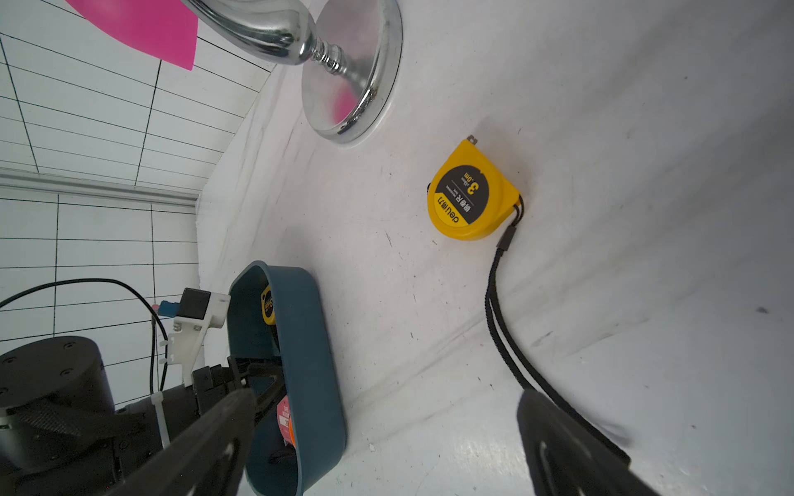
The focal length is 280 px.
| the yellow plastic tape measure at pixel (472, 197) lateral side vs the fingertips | Right. |
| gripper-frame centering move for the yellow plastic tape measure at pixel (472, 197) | 5.6 centimeters right and 3.4 centimeters up. |
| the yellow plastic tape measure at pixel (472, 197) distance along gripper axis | 11.7 centimeters. |
